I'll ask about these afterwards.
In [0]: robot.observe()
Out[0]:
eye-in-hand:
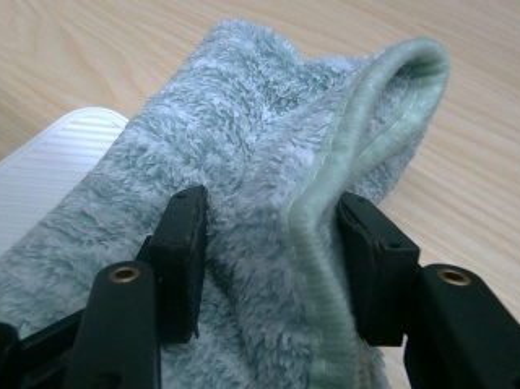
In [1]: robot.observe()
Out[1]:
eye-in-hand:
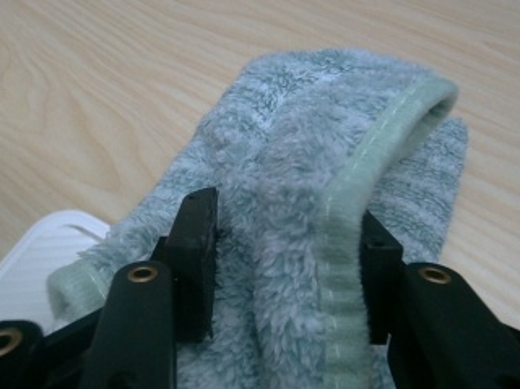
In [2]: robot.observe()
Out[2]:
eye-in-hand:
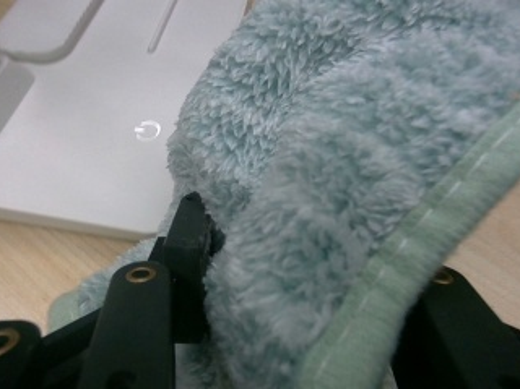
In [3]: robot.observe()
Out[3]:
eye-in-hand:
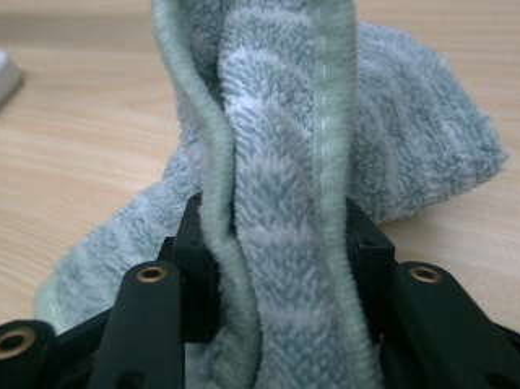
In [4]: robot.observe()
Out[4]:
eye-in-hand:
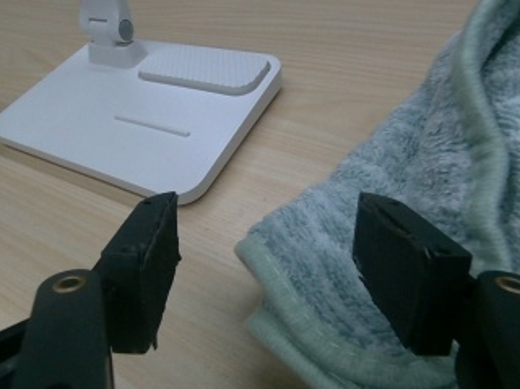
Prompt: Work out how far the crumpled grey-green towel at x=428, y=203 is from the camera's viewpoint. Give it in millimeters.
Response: 105 mm.

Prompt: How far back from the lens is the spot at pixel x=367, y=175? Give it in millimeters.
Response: 143 mm.

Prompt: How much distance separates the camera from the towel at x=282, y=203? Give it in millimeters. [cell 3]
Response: 67 mm.

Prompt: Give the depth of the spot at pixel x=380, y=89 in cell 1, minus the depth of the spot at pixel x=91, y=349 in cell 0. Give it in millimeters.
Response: 46 mm.

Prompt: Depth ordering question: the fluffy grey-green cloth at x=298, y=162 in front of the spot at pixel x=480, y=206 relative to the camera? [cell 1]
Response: Yes.

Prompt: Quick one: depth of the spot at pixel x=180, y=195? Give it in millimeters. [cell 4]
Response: 167 mm.

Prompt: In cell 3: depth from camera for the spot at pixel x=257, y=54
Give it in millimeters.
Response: 71 mm.

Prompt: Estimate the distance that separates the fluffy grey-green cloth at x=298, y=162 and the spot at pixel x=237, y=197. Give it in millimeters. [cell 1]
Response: 24 mm.

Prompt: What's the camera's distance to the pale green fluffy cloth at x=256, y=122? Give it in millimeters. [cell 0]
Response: 126 mm.

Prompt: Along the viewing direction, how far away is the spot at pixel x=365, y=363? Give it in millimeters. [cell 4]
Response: 91 mm.

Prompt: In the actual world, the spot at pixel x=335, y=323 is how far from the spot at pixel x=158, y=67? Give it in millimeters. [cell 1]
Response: 169 mm.

